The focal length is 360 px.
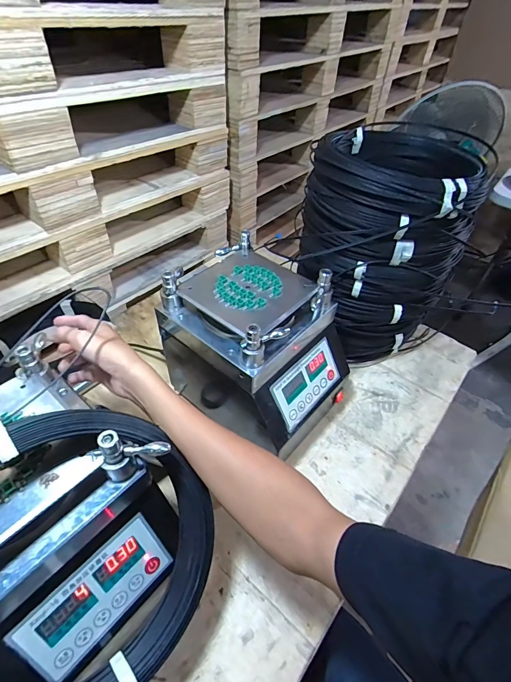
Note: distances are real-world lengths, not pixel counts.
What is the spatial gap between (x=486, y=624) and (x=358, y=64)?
186.0 cm

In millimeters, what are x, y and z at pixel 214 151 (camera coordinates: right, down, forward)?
(-116, -536, 1018)

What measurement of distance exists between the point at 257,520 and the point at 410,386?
563mm

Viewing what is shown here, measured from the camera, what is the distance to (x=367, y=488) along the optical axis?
0.638 metres

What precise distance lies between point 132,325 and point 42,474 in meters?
0.568

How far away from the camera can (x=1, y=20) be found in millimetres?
569

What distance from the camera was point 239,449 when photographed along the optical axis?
38.0cm

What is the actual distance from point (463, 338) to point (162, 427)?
6.840 ft

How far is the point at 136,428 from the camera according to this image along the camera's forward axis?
0.385 meters

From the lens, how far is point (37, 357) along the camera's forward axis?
44.4 cm

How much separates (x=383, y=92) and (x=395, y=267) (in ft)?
4.692

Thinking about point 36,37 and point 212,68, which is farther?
point 212,68

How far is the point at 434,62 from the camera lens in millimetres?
1962

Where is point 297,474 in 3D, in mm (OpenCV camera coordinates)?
(44, 139, 374)

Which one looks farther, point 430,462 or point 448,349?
point 430,462

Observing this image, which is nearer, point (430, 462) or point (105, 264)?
point (105, 264)

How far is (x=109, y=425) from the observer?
0.367m

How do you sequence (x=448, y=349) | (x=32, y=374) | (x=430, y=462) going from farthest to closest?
1. (x=430, y=462)
2. (x=448, y=349)
3. (x=32, y=374)

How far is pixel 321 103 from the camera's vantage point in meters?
1.334

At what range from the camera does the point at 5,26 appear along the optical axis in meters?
0.582

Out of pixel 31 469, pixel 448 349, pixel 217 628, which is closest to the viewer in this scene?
pixel 31 469

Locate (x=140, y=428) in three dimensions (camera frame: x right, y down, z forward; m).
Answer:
(-0.125, 0.094, 0.387)

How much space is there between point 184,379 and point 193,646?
1.439 ft
